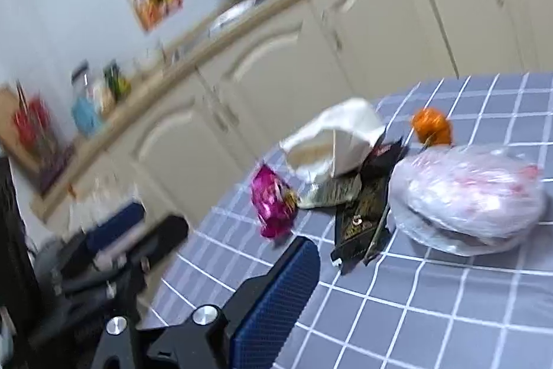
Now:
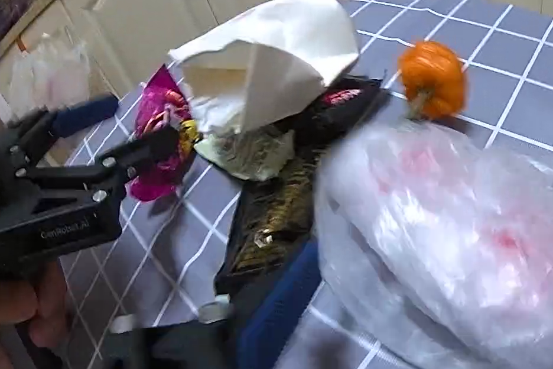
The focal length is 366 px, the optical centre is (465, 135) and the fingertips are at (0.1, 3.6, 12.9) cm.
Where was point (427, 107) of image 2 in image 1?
[432, 143]
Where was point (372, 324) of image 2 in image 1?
[423, 240]
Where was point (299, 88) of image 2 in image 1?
[359, 149]
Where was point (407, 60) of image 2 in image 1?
[417, 120]
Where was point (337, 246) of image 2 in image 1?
[400, 213]
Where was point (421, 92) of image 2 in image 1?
[427, 137]
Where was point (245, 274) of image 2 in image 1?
[351, 241]
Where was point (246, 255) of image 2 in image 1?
[349, 231]
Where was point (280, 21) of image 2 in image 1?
[339, 118]
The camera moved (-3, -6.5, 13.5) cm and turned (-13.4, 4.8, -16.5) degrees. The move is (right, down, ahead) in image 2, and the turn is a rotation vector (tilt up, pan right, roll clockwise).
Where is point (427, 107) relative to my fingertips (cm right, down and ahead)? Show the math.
Same point in image 1: (432, 143)
Lens distortion: small
With the camera's turn undone = (432, 143) rotated by (13.4, -4.8, 16.5) degrees = (411, 42)
Disparity in y = 42 − 107 = -65 px
Pixels from centre = 42 − 135 = -93 px
Depth = (focal length × move down − pixels from centre × move ahead) / disparity = (366 × (-6.5) − (-93) × 13.5) / (-65) = (-2379 − (-1255.5)) / (-65) = -1123.5 / (-65) = 17.3 cm
Right of the camera = (x − centre x) × depth / focal length = (427 − 465) × 17.3 / 366 = -1.8 cm
Down from the camera = (y − centre y) × depth / focal length = (107 − 135) × 17.3 / 366 = -1.3 cm
From the fingertips = (right, down, depth) − fingertips = (-1.8, -1.3, 17.3) − (0.1, 3.6, 12.9) = (-1.9, -4.9, 4.4) cm
Between the fingers? no
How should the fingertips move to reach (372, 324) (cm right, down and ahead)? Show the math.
Same point in image 1: (423, 240)
Lens distortion: too large to triangulate
Estimated depth ≈ 11.4 cm
Right of the camera ≈ -3.3 cm
Down from the camera ≈ 6.7 cm
From the fingertips = (right, down, depth) − fingertips = (-3.3, 6.7, 11.4) − (0.1, 3.6, 12.9) = (-3.4, 3.1, -1.5) cm
Between the fingers? no
